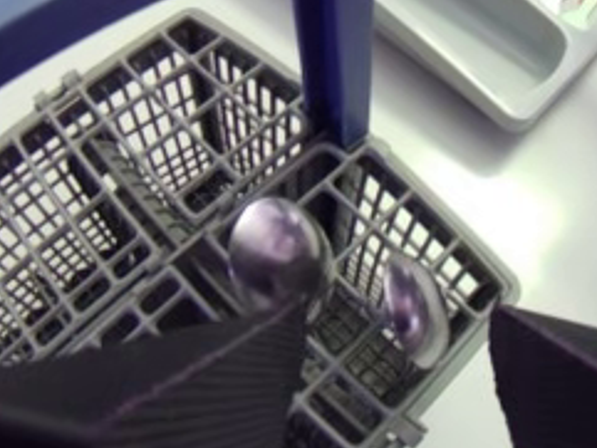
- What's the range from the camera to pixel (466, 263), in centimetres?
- 15.8 centimeters.
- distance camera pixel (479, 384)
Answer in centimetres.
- 24.8 centimeters.
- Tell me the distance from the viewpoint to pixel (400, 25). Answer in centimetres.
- 29.4 centimeters.
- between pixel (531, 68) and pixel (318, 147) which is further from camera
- Pixel (531, 68).
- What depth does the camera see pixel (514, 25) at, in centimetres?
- 32.3 centimeters.
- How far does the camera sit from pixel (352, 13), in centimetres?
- 12.3 centimeters.
